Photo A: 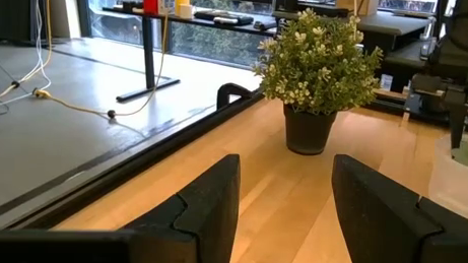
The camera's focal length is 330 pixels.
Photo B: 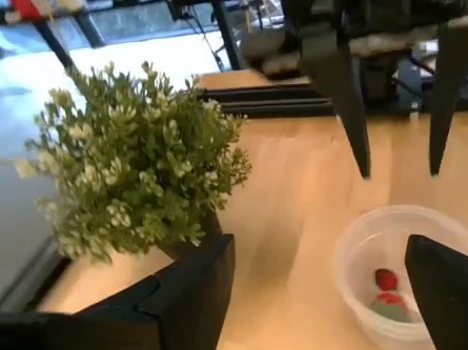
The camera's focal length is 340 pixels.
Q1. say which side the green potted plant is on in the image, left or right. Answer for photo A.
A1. right

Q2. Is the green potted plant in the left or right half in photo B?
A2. left

